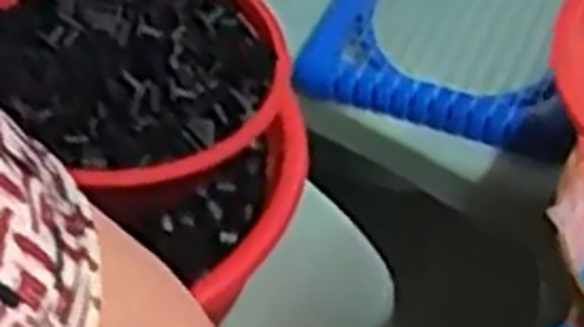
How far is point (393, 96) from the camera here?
975 mm

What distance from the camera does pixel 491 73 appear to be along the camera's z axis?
3.779 ft

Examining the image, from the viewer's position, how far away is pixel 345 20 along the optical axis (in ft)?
3.395

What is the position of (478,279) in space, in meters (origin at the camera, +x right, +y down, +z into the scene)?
(0.150, 0.093, 0.965)

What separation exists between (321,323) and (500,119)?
0.700 feet

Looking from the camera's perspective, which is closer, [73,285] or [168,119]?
[73,285]

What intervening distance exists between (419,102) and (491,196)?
0.322ft

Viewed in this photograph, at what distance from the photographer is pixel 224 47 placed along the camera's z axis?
0.765 m

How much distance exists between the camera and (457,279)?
3.256 ft

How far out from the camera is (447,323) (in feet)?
3.521

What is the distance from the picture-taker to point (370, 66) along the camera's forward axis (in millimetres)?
991

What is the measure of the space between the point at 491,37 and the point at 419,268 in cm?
24.9

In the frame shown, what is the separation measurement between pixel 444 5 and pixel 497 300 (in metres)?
0.318

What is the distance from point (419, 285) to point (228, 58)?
369 millimetres

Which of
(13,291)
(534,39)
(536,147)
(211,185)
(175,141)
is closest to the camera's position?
(13,291)

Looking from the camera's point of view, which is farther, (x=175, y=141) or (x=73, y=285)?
(x=175, y=141)

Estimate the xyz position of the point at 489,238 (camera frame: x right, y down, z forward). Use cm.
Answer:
(15.2, 5.8, 92.5)

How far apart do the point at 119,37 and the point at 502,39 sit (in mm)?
490

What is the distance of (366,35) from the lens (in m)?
1.020

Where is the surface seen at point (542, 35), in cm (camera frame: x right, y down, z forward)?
(23.6, -12.1, 112.1)

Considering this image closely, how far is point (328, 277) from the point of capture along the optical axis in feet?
2.928

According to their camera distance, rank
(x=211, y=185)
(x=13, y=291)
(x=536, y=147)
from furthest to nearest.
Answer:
(x=536, y=147) → (x=211, y=185) → (x=13, y=291)

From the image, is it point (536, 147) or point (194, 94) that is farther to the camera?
point (536, 147)
